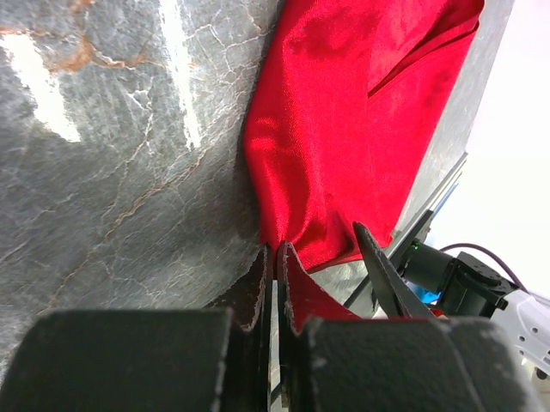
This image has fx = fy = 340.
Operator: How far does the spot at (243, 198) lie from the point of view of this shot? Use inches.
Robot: 6.5in
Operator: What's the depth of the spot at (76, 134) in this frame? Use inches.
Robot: 3.8in
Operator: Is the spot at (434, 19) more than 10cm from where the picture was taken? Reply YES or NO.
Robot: YES
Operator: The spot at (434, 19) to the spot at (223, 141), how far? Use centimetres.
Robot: 21.5cm
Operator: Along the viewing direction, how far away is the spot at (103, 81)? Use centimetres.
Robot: 9.5cm
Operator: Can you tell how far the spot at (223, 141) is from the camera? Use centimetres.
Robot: 14.1cm
